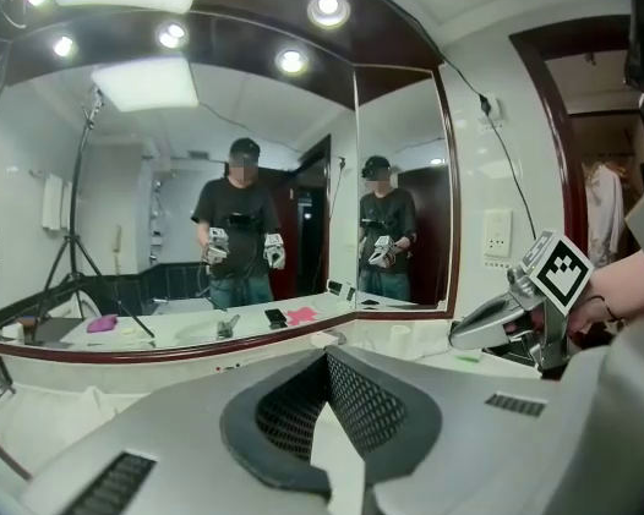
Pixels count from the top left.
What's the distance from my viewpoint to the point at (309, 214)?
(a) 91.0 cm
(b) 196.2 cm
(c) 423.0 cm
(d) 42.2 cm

(b)

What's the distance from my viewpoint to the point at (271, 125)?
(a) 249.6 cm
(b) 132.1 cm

(b)

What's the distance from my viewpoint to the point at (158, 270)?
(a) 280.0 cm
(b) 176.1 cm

(b)

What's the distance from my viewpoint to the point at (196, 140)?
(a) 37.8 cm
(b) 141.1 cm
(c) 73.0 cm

(b)

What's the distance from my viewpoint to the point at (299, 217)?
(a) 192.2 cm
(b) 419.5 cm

(a)

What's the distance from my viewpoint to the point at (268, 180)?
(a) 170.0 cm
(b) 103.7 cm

(a)

